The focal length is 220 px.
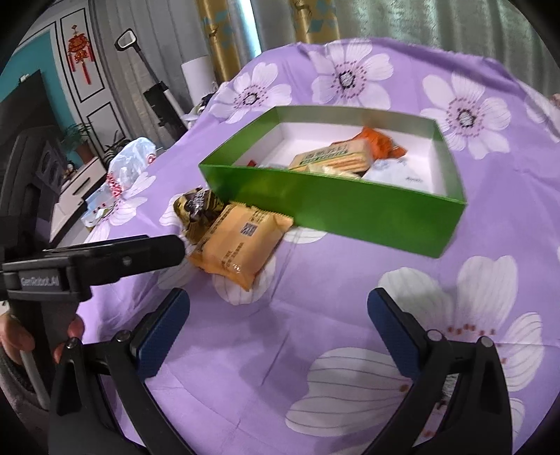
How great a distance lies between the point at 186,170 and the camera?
36.6cm

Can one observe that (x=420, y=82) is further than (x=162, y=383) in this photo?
Yes

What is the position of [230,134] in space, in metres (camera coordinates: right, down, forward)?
(-0.114, -0.212, 0.441)

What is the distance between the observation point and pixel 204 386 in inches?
4.94

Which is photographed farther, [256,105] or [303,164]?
[256,105]

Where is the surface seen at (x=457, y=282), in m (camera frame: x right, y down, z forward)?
(0.160, 0.049, 0.141)

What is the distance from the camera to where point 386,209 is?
158mm

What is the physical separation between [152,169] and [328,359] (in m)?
0.482

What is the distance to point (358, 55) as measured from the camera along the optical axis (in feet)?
1.201

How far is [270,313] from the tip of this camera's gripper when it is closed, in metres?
0.051

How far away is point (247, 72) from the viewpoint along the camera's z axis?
1.765 feet

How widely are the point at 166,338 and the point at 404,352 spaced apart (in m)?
0.102

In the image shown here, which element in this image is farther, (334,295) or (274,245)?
(274,245)

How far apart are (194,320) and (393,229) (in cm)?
19.4

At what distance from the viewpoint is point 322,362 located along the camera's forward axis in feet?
0.426

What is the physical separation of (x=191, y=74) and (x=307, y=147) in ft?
3.201

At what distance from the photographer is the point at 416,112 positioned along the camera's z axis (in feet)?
1.167

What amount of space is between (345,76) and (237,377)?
582mm

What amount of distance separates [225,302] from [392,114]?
325mm

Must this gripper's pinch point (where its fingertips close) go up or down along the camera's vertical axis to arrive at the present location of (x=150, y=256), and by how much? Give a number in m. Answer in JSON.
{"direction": "up", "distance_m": 0.022}

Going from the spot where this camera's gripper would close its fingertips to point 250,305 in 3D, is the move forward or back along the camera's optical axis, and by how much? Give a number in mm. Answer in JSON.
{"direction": "forward", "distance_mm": 46}

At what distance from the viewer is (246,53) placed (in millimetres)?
789

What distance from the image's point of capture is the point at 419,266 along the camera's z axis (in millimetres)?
166

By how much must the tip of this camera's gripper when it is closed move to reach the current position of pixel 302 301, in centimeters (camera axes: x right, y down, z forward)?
(1.6, 2.3, 4.0)

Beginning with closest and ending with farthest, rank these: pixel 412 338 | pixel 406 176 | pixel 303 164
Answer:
pixel 412 338
pixel 406 176
pixel 303 164

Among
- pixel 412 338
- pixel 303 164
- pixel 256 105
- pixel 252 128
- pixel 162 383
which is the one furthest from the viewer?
pixel 256 105

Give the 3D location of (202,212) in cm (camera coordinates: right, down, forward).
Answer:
(-8.0, -1.7, 20.9)
